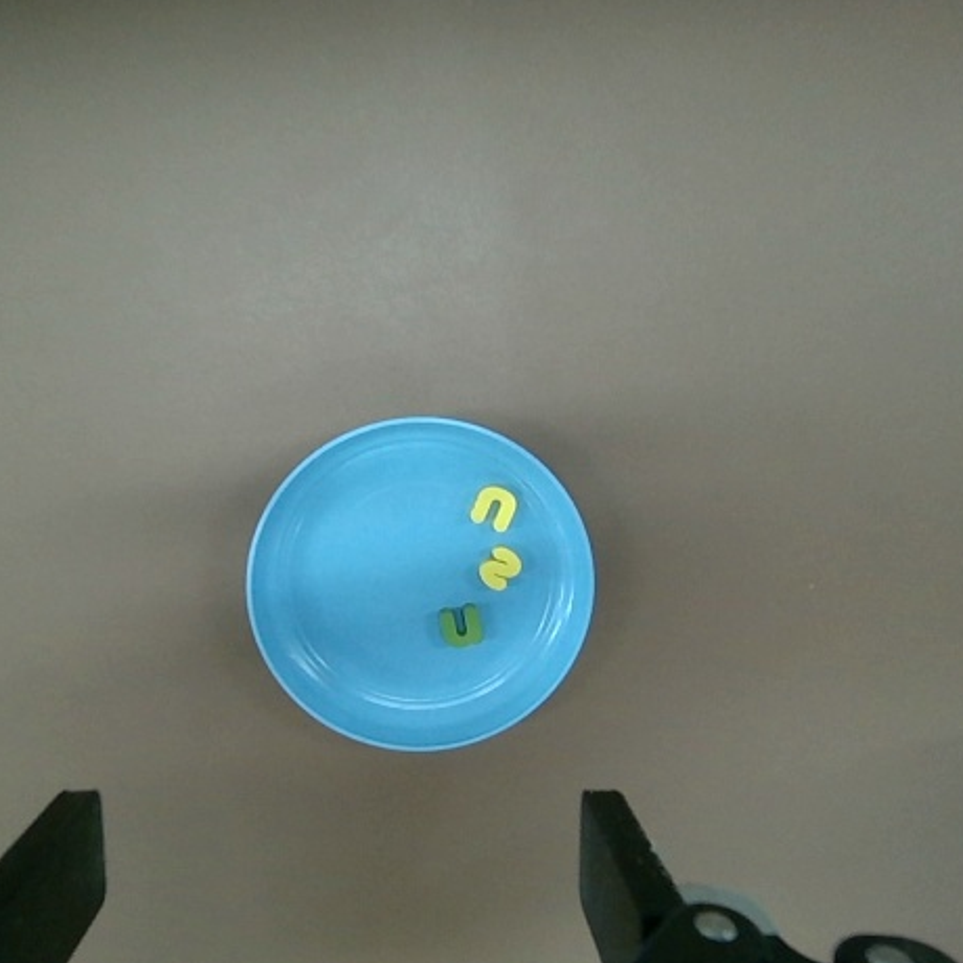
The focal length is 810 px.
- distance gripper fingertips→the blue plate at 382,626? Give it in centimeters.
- 31.9 cm
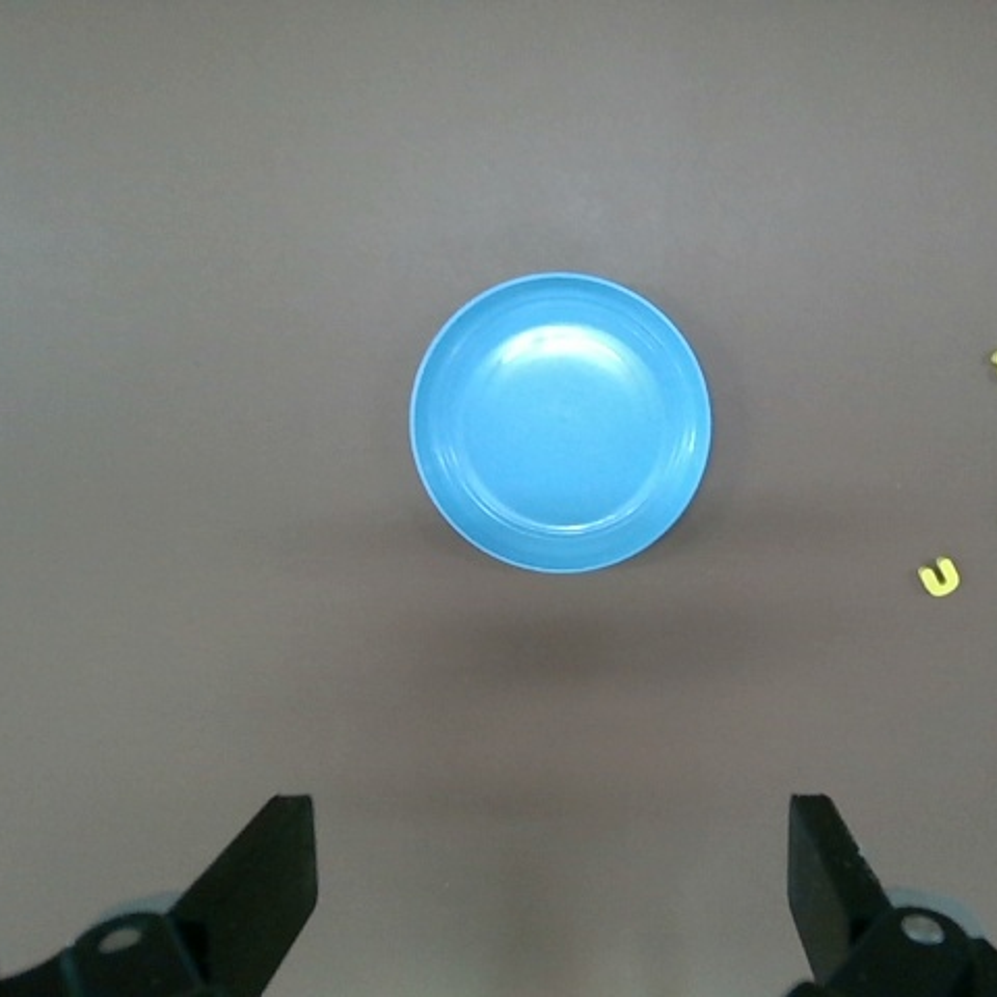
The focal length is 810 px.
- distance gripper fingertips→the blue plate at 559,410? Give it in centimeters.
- 40.3 cm
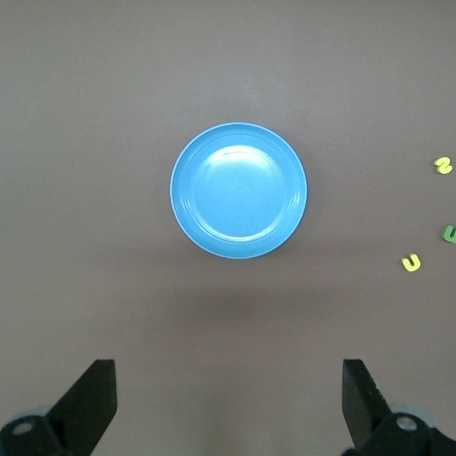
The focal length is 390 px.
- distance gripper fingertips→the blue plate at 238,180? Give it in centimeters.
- 42.7 cm
